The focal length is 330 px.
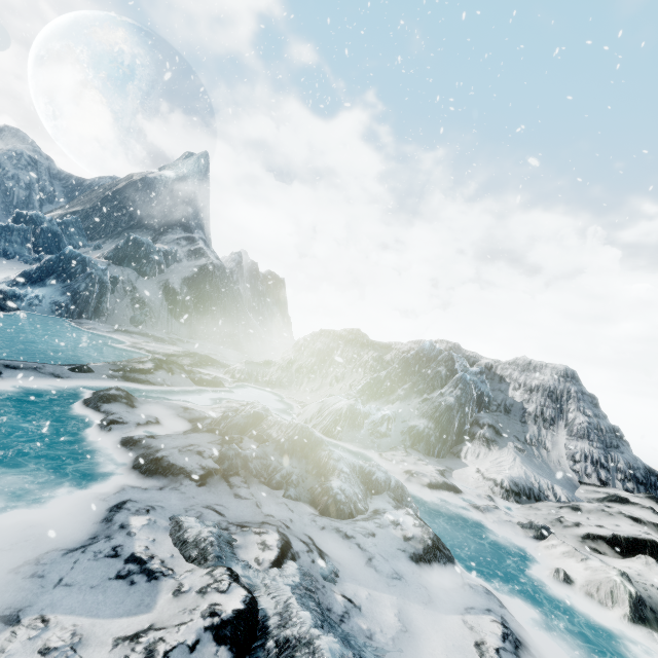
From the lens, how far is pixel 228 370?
20.2 metres

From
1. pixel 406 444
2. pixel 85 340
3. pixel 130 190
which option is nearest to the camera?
pixel 406 444

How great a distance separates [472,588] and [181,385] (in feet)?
40.3

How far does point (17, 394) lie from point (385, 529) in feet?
31.8

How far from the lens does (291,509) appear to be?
19.9 feet

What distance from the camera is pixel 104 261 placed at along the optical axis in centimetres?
3556

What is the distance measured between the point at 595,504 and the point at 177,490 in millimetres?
11192

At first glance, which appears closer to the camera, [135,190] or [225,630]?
[225,630]

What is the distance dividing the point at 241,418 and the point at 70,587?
16.8ft

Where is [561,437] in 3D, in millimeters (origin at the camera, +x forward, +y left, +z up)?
(14523, -10280, -4788)

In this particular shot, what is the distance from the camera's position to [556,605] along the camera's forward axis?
236 inches

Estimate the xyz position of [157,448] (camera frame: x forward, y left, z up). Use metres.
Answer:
(6.79, 3.53, -2.47)

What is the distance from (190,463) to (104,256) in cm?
3925

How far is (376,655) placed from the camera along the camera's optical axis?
3.54 m

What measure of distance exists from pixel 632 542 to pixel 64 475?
11952 millimetres

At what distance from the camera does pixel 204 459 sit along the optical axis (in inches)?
257

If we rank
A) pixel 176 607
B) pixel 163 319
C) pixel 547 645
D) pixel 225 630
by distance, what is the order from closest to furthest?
1. pixel 225 630
2. pixel 176 607
3. pixel 547 645
4. pixel 163 319

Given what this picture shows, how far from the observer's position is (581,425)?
569 inches

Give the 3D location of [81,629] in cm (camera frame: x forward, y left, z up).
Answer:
(288, 217, -264)

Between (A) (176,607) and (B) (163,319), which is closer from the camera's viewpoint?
(A) (176,607)

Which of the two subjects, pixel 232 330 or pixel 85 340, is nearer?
pixel 85 340

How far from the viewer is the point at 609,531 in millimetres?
8023

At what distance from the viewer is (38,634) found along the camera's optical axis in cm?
277
